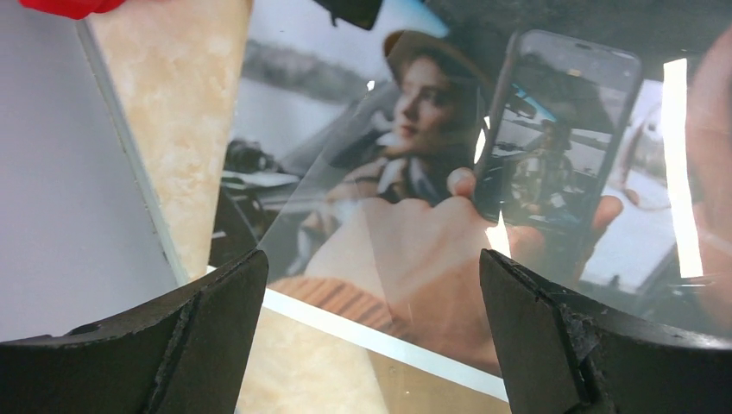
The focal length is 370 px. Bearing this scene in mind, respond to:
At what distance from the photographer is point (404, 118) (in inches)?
8.69

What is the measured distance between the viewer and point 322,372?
28.0 cm

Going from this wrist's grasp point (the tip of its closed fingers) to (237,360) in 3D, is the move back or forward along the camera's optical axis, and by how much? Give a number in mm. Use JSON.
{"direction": "back", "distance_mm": 32}

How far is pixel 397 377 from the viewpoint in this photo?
26.6 cm

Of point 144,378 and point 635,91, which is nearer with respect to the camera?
point 144,378

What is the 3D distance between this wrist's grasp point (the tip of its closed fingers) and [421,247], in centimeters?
9.5

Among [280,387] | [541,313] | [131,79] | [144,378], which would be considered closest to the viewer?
[144,378]

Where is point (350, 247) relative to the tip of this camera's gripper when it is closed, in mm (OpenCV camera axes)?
(-15, 8, 99)

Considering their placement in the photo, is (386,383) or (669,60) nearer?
(669,60)

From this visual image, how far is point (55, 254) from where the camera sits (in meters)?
0.254

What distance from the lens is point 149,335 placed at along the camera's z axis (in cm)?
7.1

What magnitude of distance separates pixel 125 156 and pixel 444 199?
24.5 cm

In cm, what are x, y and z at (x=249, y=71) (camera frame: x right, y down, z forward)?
(-7.7, -8.5, 23.2)

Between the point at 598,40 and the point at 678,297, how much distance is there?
0.153 m

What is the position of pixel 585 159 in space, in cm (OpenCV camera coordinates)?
(11.9, -2.7, 20.6)

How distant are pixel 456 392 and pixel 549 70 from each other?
21.5cm

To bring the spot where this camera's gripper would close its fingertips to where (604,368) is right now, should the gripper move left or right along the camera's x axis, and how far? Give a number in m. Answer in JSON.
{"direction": "right", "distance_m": 0.043}

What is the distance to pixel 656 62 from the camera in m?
0.188

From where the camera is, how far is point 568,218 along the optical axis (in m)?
0.216

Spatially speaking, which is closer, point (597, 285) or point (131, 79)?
point (597, 285)

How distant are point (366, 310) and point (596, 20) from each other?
216mm

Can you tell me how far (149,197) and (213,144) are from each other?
82 millimetres

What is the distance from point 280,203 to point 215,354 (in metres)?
0.157

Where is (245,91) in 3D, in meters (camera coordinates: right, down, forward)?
(-0.080, -0.073, 0.236)

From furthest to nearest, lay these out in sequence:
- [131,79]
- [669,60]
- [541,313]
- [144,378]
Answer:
[131,79], [669,60], [541,313], [144,378]

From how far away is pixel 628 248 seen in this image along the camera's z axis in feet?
0.698

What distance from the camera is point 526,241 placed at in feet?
0.735
